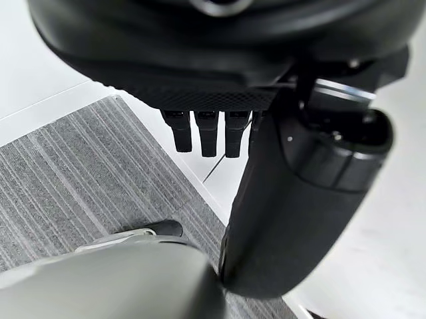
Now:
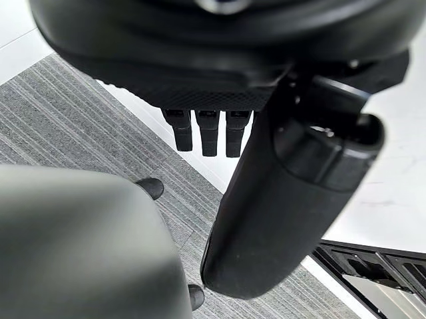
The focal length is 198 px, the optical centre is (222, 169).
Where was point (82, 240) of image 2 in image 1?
out of view
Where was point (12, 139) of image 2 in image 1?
[59, 166]
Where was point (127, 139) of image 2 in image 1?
[157, 177]
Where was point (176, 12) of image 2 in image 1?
on the gripper
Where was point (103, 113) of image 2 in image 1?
[141, 151]
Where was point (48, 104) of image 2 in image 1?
[97, 138]
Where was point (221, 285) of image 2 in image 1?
on the gripper
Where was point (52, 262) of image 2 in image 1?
out of view
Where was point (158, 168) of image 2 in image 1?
[180, 209]
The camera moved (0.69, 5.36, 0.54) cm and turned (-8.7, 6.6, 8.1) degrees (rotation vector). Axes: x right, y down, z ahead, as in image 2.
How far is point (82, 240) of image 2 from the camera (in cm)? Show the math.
Same point in image 1: out of view, so can't triangulate
Depth by eye ~ 7.3 cm
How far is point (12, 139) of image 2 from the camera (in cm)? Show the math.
Same point in image 1: (59, 166)
Lens distortion: small
With the camera's turn undone = (59, 166) rotated by (8.7, -6.6, -8.1) degrees = (15, 161)
Parallax in y = 161 - 139 = 22 px
Pixels from centre = 161 - 169 = -8 px
Depth = (focal length * move down - pixels from centre * move ahead) / parallax = (198 * 5.36 - (-8) * 0.54) / 22 = (1061.28 - (-4.32)) / 22 = 1065.6 / 22 = 48.4 cm
